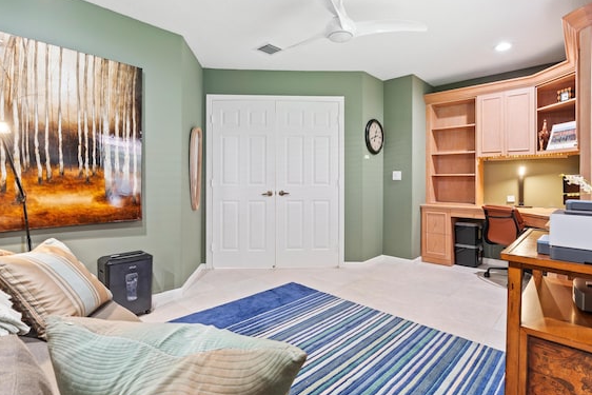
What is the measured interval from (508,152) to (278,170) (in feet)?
9.73

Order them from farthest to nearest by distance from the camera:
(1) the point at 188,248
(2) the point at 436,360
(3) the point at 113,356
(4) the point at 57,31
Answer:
(1) the point at 188,248 → (4) the point at 57,31 → (2) the point at 436,360 → (3) the point at 113,356

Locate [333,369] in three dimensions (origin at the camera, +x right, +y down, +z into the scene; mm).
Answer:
(235, 1061, 1944)

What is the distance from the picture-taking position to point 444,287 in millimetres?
3414

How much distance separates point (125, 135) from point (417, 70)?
11.8 ft

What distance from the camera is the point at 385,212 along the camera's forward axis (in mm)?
4669

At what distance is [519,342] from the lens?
134cm

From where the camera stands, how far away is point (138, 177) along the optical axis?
2897mm

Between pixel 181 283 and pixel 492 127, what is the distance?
4244 mm

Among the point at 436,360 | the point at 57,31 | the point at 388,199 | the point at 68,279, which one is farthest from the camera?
the point at 388,199

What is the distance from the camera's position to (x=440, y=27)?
9.68 ft

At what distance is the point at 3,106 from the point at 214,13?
1726 millimetres

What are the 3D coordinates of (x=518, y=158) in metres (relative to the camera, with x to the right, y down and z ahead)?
(2.95, -0.52, 4.03)

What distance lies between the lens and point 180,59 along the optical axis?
3222mm

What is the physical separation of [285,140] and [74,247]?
102 inches

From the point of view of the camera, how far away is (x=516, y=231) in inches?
135

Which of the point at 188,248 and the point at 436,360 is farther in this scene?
the point at 188,248

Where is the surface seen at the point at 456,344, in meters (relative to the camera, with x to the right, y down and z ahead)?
(1.14, 1.04, 2.19)

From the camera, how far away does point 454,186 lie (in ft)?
15.4

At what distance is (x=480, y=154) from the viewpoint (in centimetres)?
413

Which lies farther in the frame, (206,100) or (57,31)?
(206,100)

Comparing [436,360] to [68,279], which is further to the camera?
[436,360]

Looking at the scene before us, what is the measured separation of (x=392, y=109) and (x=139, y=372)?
4.63 m
